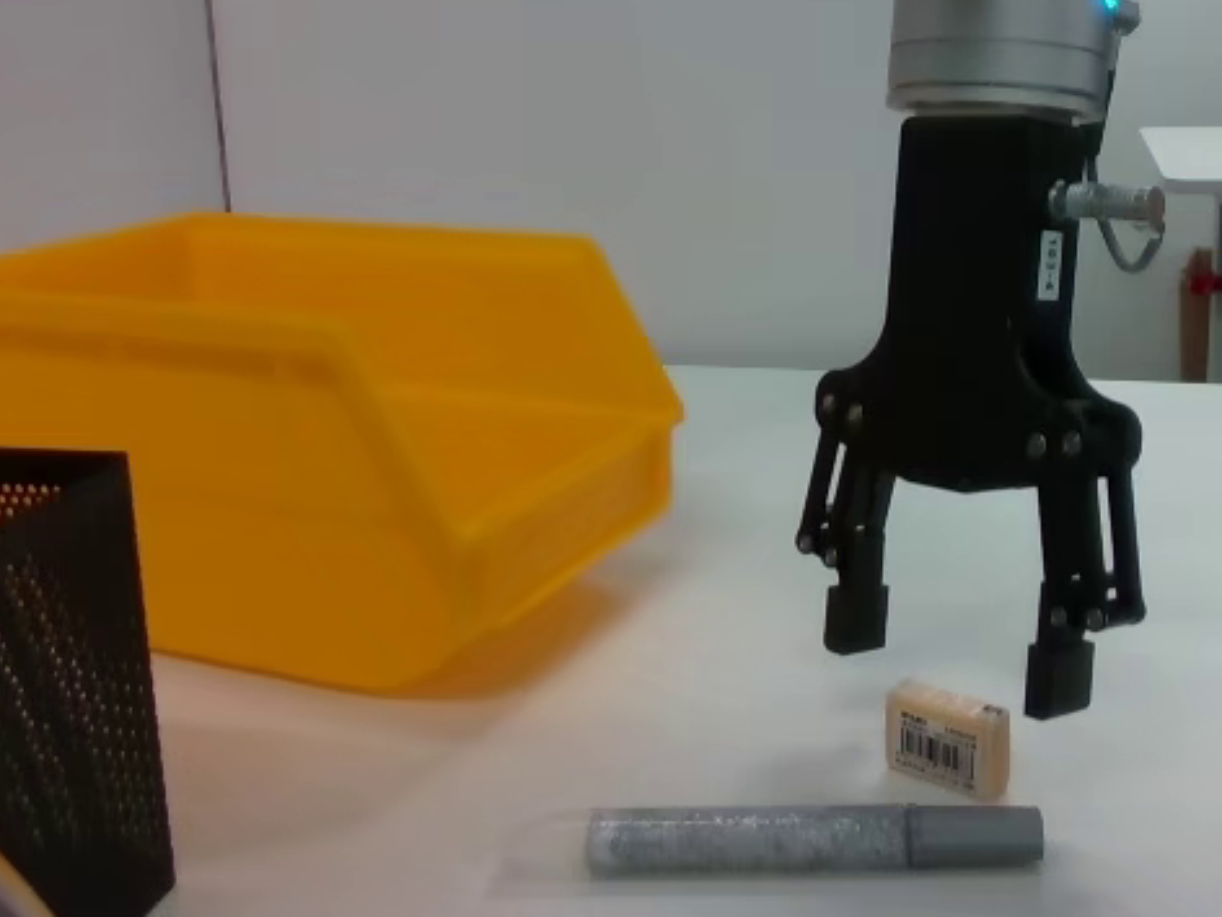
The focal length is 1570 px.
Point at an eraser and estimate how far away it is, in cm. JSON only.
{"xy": [946, 742], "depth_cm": 41.5}
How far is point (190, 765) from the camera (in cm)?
44.3
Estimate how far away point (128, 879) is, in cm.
36.3
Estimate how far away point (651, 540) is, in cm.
60.1
